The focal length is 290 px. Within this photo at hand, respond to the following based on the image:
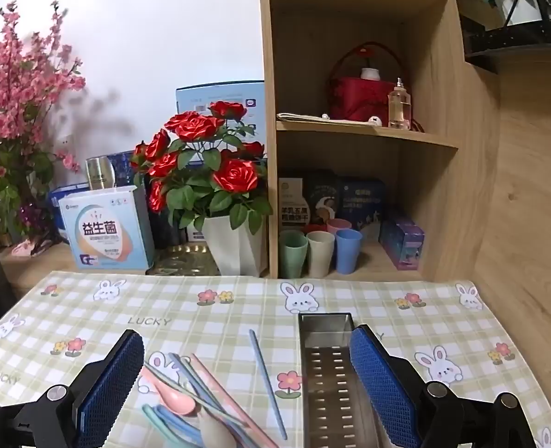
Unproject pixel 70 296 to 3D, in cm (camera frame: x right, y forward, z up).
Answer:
(-51.2, 56.3, -16.8)

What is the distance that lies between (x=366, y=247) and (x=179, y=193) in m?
0.613

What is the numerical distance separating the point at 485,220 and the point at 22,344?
1.111 m

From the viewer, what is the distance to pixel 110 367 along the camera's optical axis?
0.237ft

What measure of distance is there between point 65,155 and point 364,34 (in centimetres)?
107.9

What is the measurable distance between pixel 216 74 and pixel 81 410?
3.072 feet

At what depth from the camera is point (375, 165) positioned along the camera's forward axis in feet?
2.947

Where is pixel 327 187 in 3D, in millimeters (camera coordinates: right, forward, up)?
(147, 787, 103)

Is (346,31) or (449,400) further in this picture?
(346,31)

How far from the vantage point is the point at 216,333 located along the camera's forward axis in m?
0.486

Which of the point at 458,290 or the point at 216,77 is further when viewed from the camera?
the point at 216,77

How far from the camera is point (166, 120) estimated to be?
2.855 ft

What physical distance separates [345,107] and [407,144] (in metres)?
0.245

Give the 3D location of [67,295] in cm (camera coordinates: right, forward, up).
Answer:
(-52.0, 56.3, -16.8)

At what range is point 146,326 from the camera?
0.491m

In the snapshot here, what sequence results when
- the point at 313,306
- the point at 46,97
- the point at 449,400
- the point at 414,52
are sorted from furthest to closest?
the point at 46,97, the point at 414,52, the point at 313,306, the point at 449,400

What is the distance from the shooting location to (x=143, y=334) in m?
0.465

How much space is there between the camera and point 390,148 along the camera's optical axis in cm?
87.4

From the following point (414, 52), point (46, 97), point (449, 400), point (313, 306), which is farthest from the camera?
point (46, 97)

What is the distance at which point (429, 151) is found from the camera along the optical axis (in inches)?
26.21

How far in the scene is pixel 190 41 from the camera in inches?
30.28

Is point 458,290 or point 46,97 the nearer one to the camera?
point 458,290

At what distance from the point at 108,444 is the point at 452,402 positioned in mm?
407
